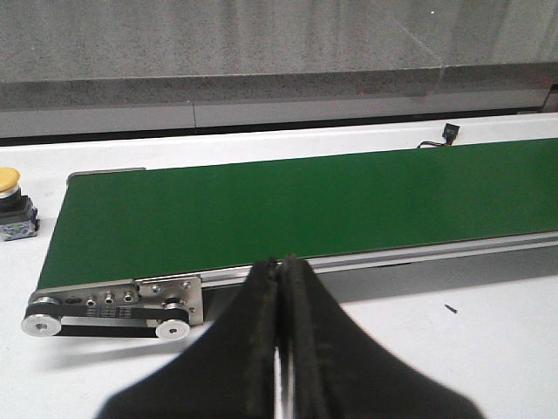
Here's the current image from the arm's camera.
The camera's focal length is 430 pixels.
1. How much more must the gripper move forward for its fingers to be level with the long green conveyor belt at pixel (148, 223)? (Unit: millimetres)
Still 274 millimetres.
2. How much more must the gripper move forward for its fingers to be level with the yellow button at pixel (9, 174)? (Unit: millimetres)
Still 330 millimetres.
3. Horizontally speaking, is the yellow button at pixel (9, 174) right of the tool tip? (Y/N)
N
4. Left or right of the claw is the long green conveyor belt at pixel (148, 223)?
Left.
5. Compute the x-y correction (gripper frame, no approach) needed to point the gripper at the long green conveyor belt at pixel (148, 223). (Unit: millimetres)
The gripper should go 119 millimetres left and 98 millimetres down.
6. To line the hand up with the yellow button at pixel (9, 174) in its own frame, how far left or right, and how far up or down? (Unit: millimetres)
The sideways and vertical offset from the gripper's axis to the yellow button at pixel (9, 174) is 273 millimetres left and 67 millimetres down.
